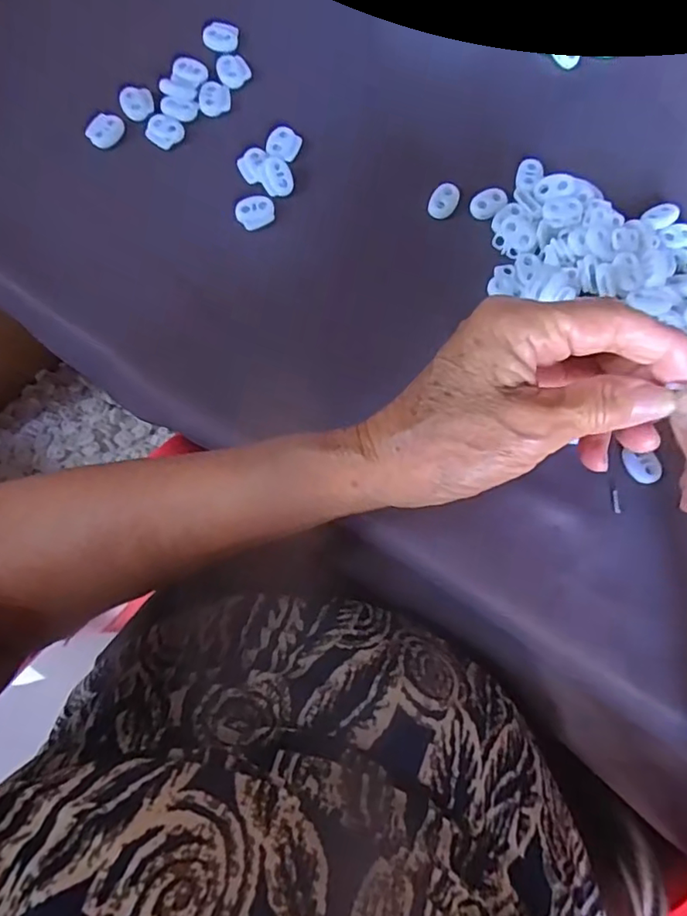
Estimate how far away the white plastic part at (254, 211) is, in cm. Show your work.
Endpoints: (234, 213), (275, 213)
Real size ≈ 2.4 cm
Size in pixels = 275 - 234 = 41 px
Focal length ≈ 570 px
Distance = focal length × real size / size in pixels = 570 × 2.4 / 41 = 33.4 cm
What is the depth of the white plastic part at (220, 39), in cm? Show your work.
Endpoints: (202, 37), (238, 37)
Real size ≈ 2.3 cm
Size in pixels = 238 - 202 = 36 px
Distance = focal length × real size / size in pixels = 570 × 2.3 / 36 = 36.4 cm
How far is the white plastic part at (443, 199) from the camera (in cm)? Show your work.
Endpoints: (443, 183), (443, 220)
Real size ≈ 2.2 cm
Size in pixels = 220 - 183 = 37 px
Distance = focal length × real size / size in pixels = 570 × 2.2 / 37 = 33.9 cm
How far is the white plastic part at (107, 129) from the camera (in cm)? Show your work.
Endpoints: (85, 131), (125, 131)
Real size ≈ 2.5 cm
Size in pixels = 125 - 85 = 40 px
Distance = focal length × real size / size in pixels = 570 × 2.5 / 40 = 35.6 cm
